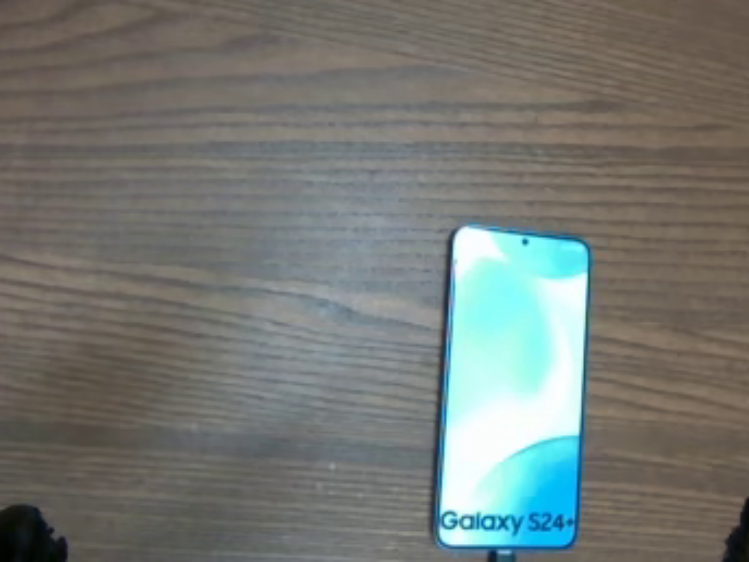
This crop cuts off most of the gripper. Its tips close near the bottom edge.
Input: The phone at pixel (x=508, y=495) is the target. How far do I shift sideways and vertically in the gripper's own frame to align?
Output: 0.053m right, then 0.168m down.
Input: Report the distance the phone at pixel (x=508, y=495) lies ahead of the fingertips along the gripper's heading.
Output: 0.198m.
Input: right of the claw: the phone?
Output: Yes.
